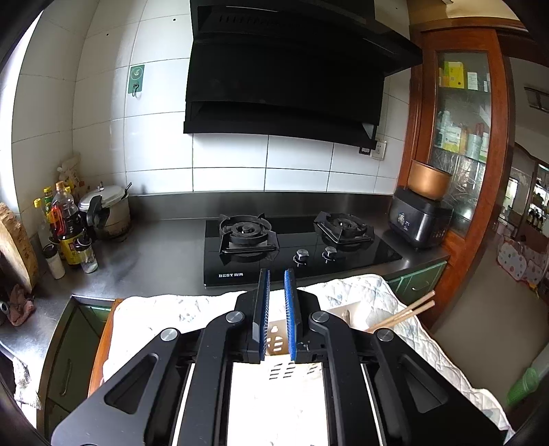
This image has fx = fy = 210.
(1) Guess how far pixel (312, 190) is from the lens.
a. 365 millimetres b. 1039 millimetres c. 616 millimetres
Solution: b. 1039 millimetres
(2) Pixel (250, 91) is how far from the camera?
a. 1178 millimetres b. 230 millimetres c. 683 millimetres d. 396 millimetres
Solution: c. 683 millimetres
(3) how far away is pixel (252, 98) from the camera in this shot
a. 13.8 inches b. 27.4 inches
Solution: b. 27.4 inches
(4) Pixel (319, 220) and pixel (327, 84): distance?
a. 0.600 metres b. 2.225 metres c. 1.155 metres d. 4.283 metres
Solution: a. 0.600 metres
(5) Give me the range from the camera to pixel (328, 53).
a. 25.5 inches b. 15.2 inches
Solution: a. 25.5 inches
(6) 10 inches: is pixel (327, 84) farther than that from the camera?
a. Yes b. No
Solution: a. Yes
